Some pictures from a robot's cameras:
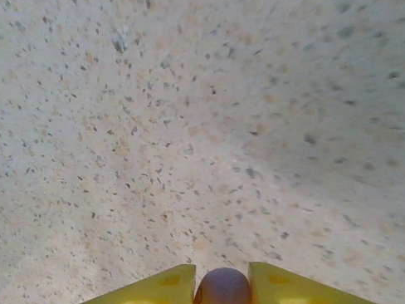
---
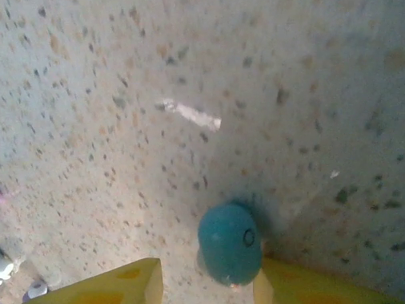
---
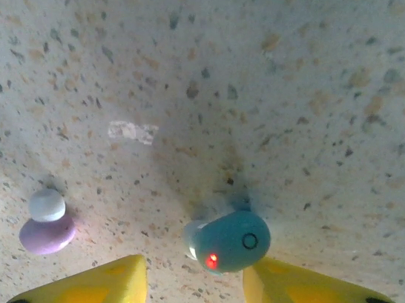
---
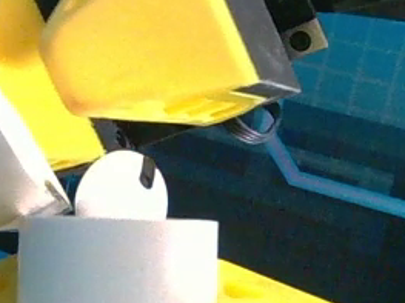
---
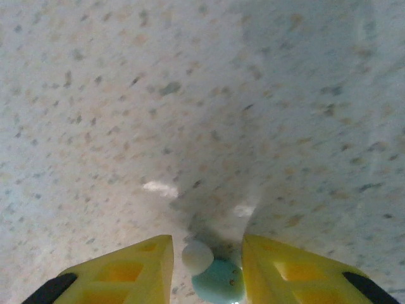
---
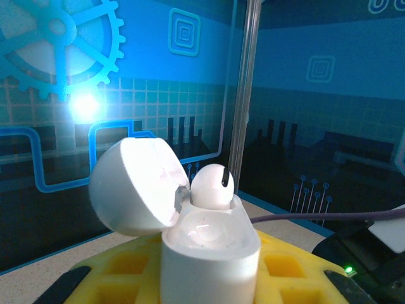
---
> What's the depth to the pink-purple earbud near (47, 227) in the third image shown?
around 9.9 cm
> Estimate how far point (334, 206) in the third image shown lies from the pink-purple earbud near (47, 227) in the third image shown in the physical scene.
around 9.3 cm
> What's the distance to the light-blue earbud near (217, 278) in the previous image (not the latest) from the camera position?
around 9.4 cm
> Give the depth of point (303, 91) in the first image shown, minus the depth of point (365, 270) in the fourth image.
-63.3 cm
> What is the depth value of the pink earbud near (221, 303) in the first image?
around 8.1 cm
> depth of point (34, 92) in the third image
around 8.5 cm
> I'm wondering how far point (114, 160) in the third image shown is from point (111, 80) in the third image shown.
around 2.5 cm
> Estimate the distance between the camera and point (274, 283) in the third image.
around 7.0 cm
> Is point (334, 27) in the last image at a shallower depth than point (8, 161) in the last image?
no
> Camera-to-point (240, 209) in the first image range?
around 13.3 cm
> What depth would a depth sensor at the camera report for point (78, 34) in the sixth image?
around 51.7 cm
